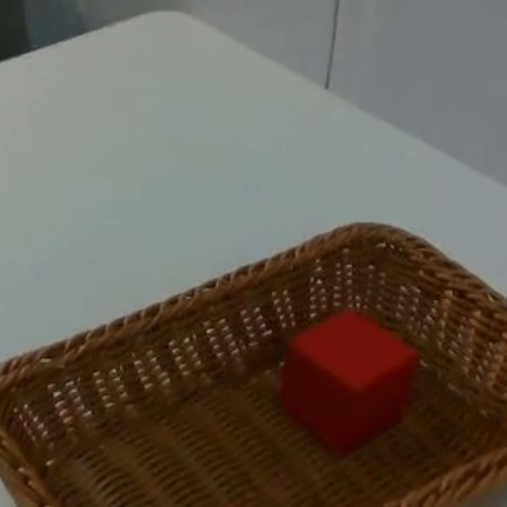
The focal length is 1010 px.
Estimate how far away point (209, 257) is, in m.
0.688
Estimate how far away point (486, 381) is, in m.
0.563
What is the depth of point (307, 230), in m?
0.711
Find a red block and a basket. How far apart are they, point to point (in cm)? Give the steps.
Red block: pixel (349, 369), depth ≈ 51.3 cm
Basket: pixel (140, 441), depth ≈ 54.7 cm
Offset across the image ≈ 11.3 cm
Depth offset = 54.7 − 51.3 = 3.4 cm
Total distance = √(offset across the image² + depth offset²) = √(11.3² + 3.4²) = 11.8 cm
